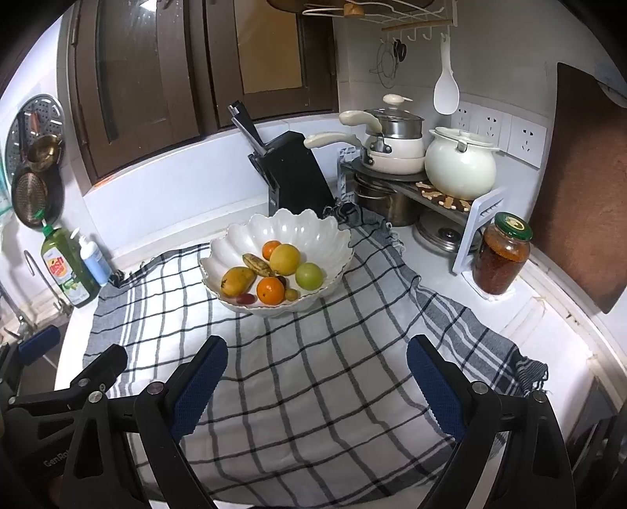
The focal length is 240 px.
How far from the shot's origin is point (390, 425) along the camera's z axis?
0.817ft

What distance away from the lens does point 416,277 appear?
40.9 centimetres

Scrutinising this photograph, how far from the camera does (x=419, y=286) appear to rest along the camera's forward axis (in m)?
0.412

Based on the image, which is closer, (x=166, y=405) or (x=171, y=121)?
(x=166, y=405)

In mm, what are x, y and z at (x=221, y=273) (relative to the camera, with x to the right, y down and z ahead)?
(-188, 8, 452)

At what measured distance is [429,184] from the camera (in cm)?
47.3

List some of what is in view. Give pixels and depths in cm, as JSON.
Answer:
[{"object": "green fruit", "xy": [308, 276], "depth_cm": 40.9}, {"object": "banana", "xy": [257, 264], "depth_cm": 45.3}, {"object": "white scalloped bowl", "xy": [333, 239], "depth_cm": 48.3}, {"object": "checked cloth", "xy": [314, 352], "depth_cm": 34.5}, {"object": "yellow lemon", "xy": [285, 259], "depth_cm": 43.5}, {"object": "jar", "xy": [502, 255], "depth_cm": 33.2}]

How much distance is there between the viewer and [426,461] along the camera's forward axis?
7.86 inches

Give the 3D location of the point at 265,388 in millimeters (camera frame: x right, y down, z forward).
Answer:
(-73, 166, 304)

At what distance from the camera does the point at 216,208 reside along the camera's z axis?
0.605 meters

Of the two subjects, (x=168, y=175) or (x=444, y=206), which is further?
(x=168, y=175)

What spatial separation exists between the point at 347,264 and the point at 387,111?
0.378 m

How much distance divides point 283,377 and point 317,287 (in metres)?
0.168

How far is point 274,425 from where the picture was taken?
10.32 inches

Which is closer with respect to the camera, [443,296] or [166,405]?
[166,405]

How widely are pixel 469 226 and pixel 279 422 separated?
1.387 ft

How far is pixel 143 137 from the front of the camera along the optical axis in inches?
16.63

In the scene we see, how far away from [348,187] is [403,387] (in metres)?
0.549
